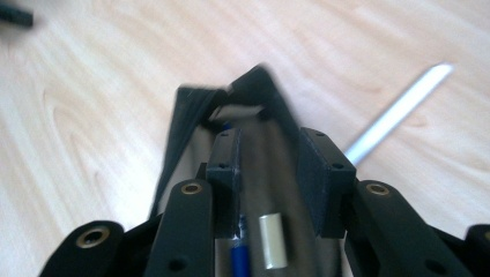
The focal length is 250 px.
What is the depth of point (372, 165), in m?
0.189
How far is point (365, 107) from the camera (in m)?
0.206
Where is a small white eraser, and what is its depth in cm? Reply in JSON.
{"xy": [271, 222], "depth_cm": 17.8}
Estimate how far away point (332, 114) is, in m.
0.207
